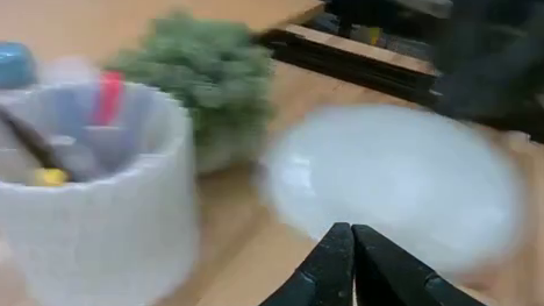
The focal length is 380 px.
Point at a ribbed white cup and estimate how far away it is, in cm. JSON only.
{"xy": [101, 235], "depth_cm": 19.9}
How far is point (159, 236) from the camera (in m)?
0.228
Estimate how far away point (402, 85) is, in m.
0.559
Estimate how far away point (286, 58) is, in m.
0.614
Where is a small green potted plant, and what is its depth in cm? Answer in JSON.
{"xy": [197, 59], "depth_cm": 29.5}
